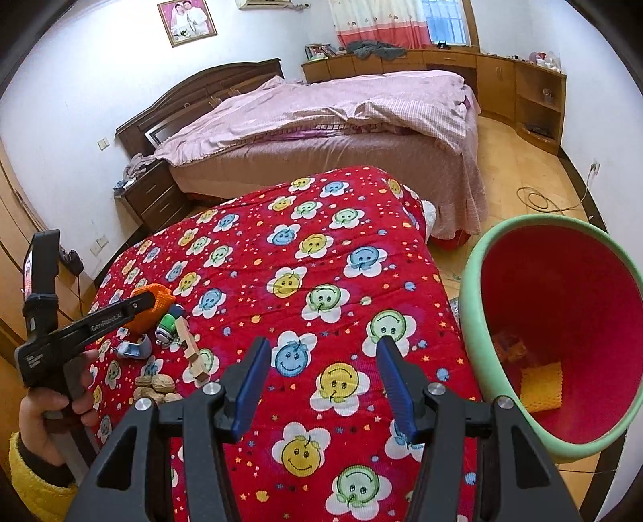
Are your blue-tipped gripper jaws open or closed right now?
Open
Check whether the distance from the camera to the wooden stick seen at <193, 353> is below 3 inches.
Nope.
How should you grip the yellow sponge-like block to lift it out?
Squeeze gently by its sides
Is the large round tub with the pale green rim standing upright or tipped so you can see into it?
Tipped, so its inside is visible
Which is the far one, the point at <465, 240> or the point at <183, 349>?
The point at <465, 240>, by depth.
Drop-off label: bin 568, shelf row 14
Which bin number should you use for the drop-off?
Bin 568
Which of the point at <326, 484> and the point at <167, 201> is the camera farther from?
The point at <167, 201>, it's more distant.
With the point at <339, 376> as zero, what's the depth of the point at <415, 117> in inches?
Roughly 16.2 inches farther from the camera.
